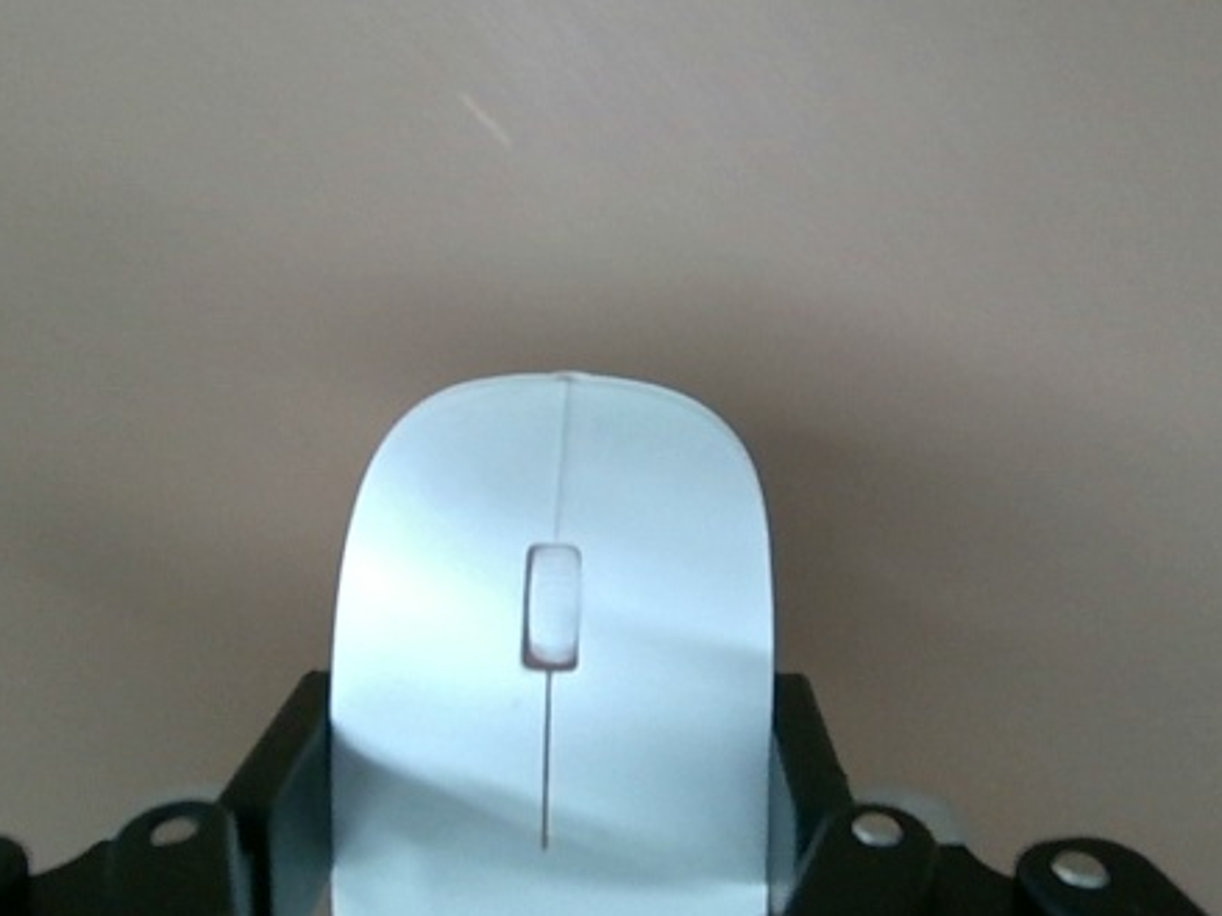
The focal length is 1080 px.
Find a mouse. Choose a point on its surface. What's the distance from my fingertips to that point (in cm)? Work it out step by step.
Where the fingertips would meet: at (553, 726), depth ≈ 16.4 cm
Mouse: at (552, 694), depth ≈ 13.8 cm
Forward = object depth - fingertip depth = 13.8 - 16.4 = -2.6 cm
Right of the fingertips ≈ 0.2 cm
Down from the fingertips ≈ -1.4 cm
Straight-line distance = √(forward² + right² + down²) = √((-2.6)² + 0.2² + (-1.4)²) = 3.0 cm
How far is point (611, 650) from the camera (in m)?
0.138
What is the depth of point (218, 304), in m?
0.297
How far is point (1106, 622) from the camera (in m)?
0.291
